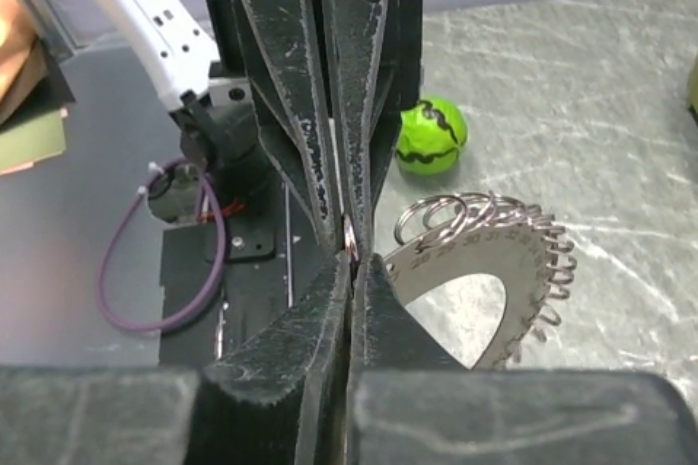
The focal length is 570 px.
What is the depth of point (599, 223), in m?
0.574
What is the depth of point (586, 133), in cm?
64.4
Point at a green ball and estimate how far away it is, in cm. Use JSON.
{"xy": [433, 134], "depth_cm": 56.1}
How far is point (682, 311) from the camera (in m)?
0.516
